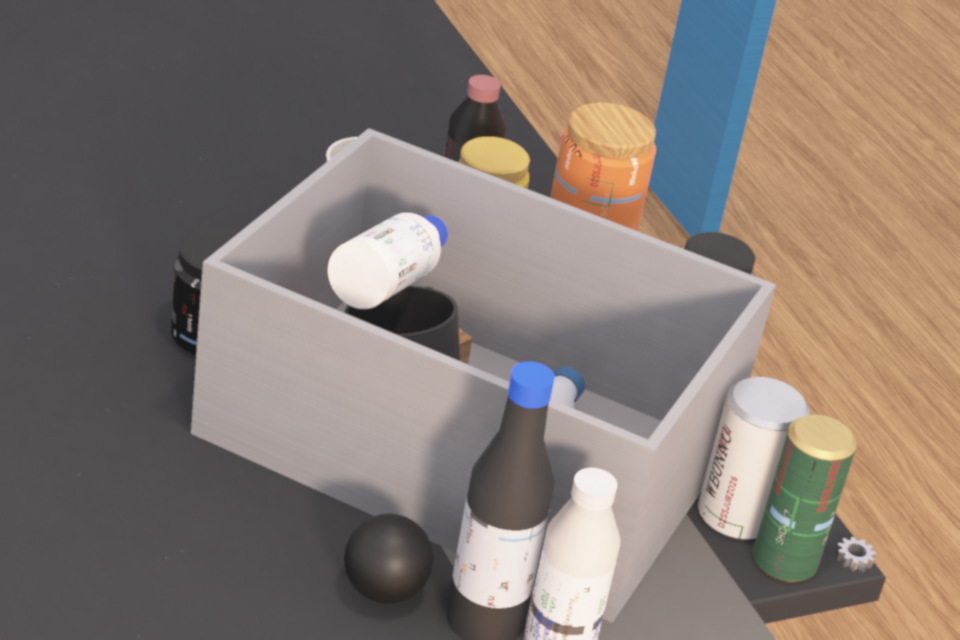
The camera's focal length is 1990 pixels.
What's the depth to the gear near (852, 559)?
1.60m
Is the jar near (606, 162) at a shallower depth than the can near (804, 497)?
nope
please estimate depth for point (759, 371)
2.98m
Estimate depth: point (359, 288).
1.58m
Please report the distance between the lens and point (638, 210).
1.87m
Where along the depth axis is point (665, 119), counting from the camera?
3.29m
